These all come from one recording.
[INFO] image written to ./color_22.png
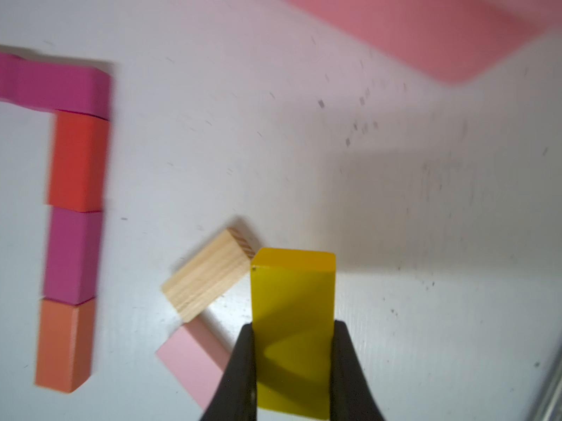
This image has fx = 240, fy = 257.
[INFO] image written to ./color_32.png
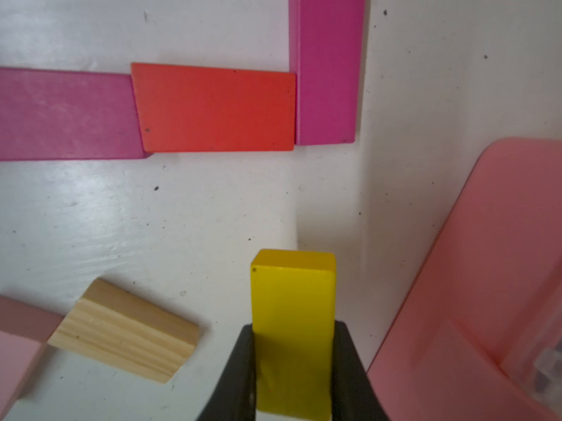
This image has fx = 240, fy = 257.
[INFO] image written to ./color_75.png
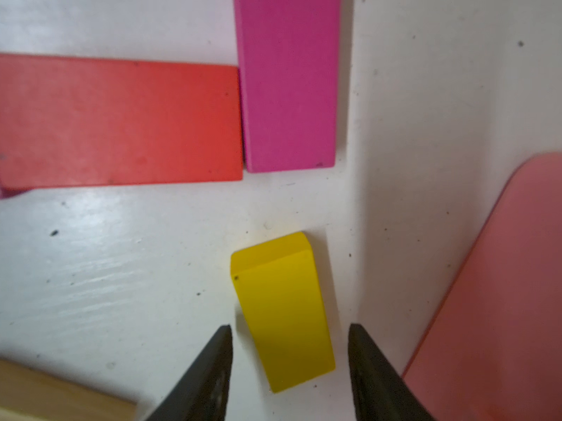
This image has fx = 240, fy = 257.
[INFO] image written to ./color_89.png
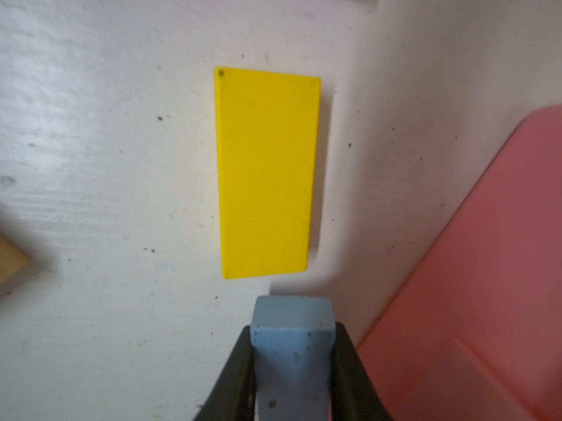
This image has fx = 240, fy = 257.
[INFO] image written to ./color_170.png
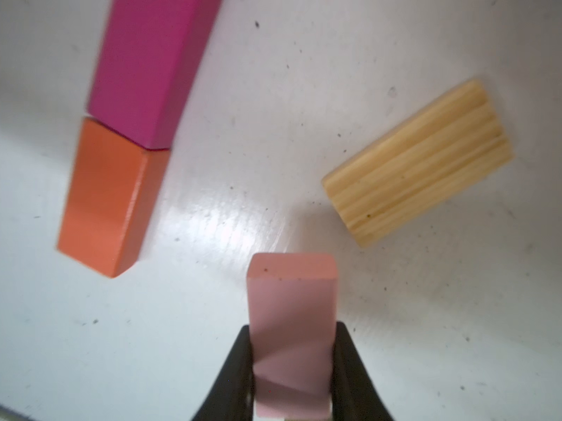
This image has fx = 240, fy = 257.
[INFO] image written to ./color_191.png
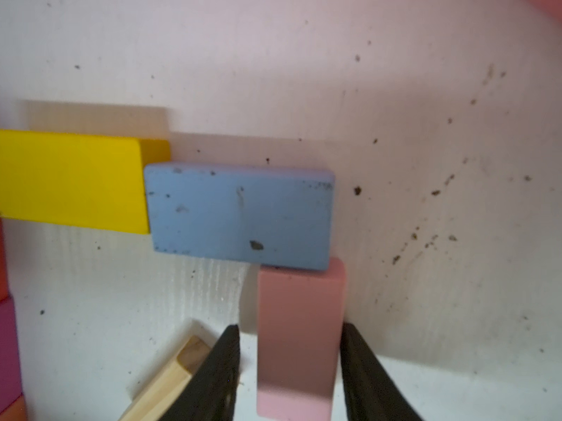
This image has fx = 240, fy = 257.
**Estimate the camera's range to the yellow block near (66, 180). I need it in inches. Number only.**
3.2

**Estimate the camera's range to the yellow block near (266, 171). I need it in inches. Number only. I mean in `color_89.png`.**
3.0

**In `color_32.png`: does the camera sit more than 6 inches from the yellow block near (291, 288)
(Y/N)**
N

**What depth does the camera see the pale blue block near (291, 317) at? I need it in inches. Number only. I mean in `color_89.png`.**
3.3

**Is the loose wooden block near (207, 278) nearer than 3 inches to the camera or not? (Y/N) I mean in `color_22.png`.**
N

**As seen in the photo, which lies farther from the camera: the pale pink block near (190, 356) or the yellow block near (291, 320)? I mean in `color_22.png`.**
pale pink block

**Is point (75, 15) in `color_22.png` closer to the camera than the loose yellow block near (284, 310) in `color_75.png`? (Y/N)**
N

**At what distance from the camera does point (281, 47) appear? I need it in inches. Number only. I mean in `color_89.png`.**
3.0

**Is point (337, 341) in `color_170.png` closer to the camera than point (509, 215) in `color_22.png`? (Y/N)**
Y

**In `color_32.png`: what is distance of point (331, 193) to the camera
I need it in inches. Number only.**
5.3

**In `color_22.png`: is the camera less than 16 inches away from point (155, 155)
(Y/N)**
Y

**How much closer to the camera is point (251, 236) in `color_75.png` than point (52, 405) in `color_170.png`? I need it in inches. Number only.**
2.2

